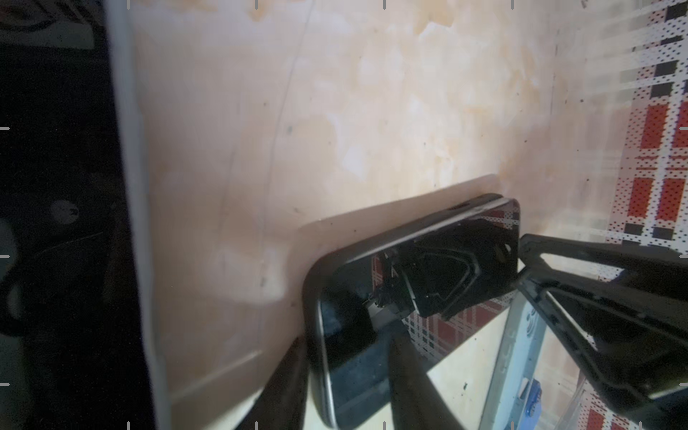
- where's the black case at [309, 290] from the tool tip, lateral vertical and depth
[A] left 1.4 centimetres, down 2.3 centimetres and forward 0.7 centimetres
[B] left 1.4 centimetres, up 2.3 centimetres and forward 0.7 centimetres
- [B]
